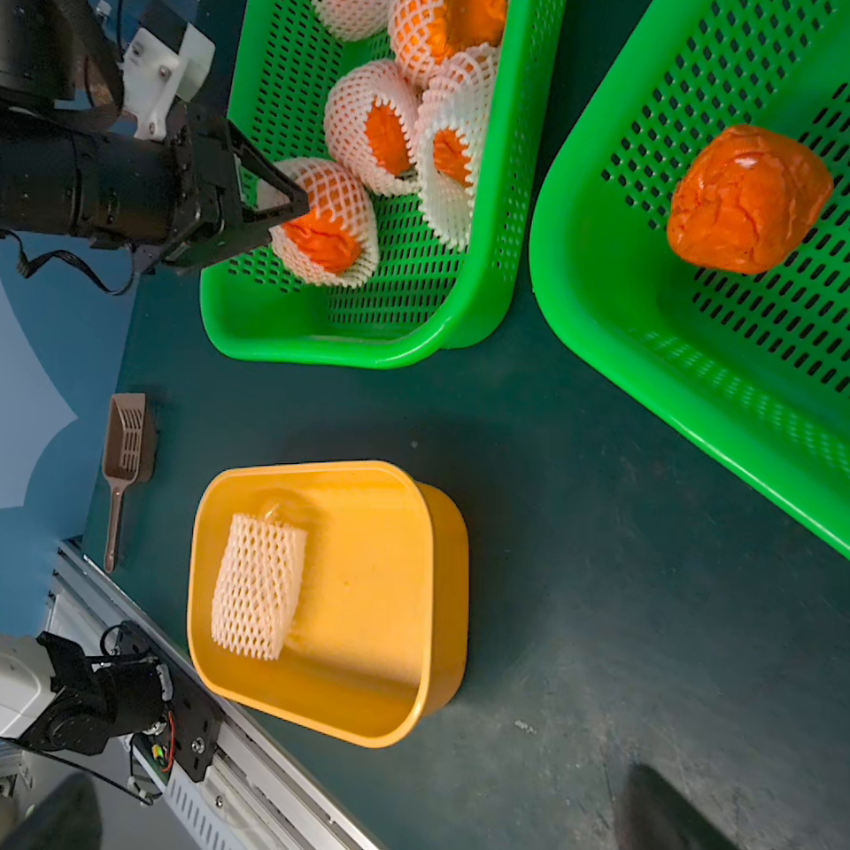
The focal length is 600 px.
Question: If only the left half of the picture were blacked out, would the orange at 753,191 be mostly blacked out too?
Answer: no

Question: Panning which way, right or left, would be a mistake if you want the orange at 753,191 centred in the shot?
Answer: left

